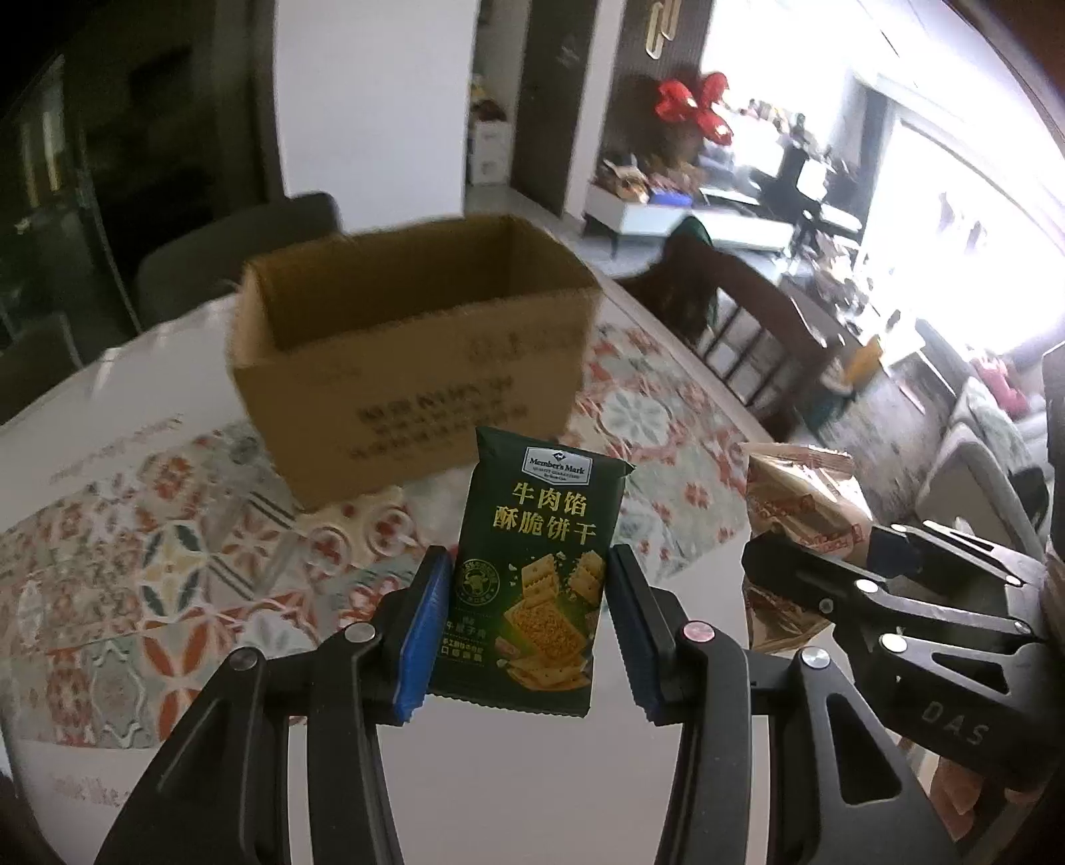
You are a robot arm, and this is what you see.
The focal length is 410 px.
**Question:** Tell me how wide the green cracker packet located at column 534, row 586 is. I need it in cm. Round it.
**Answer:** 4

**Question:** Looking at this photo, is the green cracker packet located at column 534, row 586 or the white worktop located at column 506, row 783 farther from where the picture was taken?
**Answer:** white worktop

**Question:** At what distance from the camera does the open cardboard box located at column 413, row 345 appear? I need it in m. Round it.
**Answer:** 0.21

